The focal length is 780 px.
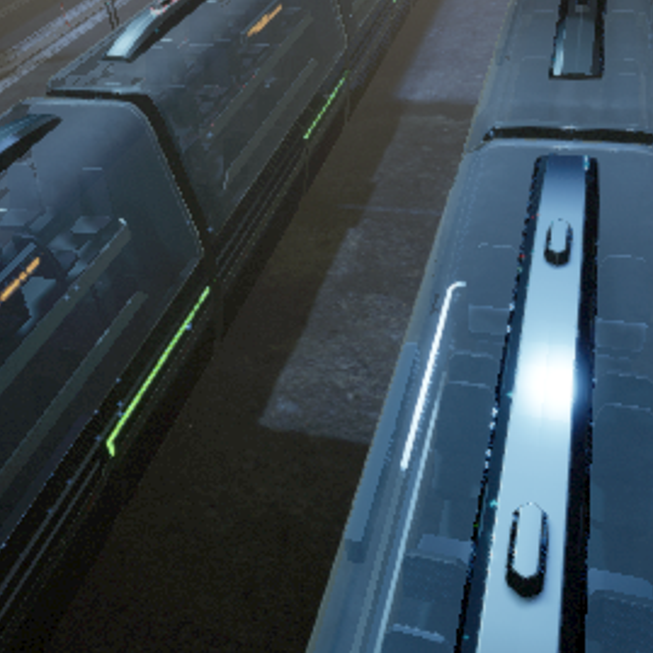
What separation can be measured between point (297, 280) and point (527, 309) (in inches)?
438

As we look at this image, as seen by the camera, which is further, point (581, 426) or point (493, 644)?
point (581, 426)

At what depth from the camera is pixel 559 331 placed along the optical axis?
18.1 feet

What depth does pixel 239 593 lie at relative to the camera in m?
11.4

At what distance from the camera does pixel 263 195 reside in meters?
14.2

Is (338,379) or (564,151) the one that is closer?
(564,151)

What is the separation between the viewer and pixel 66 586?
10112 mm

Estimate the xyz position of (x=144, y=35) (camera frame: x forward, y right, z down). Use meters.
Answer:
(11.65, -2.87, -4.64)

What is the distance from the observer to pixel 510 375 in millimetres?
5307

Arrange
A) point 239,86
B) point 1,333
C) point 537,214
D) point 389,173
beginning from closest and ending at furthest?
1. point 537,214
2. point 1,333
3. point 239,86
4. point 389,173

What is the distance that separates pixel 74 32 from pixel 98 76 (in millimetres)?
5032

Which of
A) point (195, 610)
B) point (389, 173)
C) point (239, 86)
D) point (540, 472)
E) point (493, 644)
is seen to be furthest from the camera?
point (389, 173)

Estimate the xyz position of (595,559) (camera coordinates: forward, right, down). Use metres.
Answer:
(6.38, 2.07, 1.74)

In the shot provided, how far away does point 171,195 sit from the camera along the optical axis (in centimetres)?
1135

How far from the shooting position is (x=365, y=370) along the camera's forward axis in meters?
14.4

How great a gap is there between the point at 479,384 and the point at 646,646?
6.84 ft

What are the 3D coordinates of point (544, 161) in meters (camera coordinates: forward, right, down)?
(7.50, 2.13, -1.65)

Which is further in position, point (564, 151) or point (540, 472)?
point (564, 151)

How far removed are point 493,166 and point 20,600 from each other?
7.16m

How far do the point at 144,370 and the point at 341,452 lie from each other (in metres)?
3.78

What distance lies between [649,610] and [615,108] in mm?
7663

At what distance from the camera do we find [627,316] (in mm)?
7793

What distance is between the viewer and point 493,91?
73.4 ft
